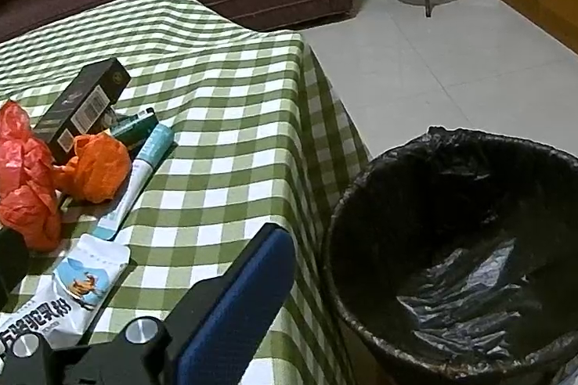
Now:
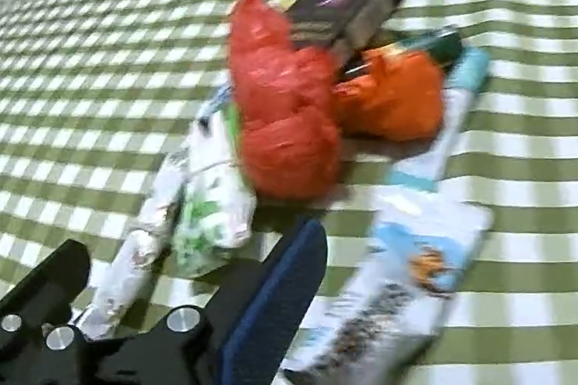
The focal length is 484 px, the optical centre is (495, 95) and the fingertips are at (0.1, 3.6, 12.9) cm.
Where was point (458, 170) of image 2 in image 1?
[130, 221]
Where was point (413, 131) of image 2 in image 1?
[101, 195]
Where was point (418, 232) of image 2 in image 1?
[87, 266]
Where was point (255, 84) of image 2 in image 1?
[0, 168]
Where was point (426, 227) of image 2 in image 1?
[92, 262]
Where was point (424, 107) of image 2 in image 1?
[105, 176]
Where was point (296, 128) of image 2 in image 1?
[22, 196]
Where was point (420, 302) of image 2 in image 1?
[73, 312]
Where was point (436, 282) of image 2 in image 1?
[83, 298]
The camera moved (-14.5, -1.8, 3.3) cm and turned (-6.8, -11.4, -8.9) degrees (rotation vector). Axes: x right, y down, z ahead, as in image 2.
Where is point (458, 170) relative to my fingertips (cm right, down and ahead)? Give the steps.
Same point in image 1: (130, 221)
Lens distortion: too large to triangulate
Estimated depth ≈ 21.0 cm
Right of the camera = (x - centre x) × depth / focal length = (458 - 495) × 21.0 / 484 = -1.6 cm
Down from the camera = (y - centre y) × depth / focal length = (170 - 95) × 21.0 / 484 = 3.3 cm
From the fingertips = (right, down, depth) - fingertips = (-1.6, 3.3, 21.0) - (0.1, 3.6, 12.9) = (-1.7, -0.3, 8.1) cm
Between the fingers? no
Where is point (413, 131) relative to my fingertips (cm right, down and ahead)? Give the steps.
Same point in image 1: (101, 195)
Lens distortion: too large to triangulate
Estimated depth ≈ 21.1 cm
Right of the camera = (x - centre x) × depth / focal length = (413 - 495) × 21.1 / 484 = -3.6 cm
Down from the camera = (y - centre y) × depth / focal length = (131 - 95) × 21.1 / 484 = 1.6 cm
From the fingertips = (right, down, depth) - fingertips = (-3.6, 1.6, 21.1) - (0.1, 3.6, 12.9) = (-3.7, -2.0, 8.2) cm
Between the fingers? no
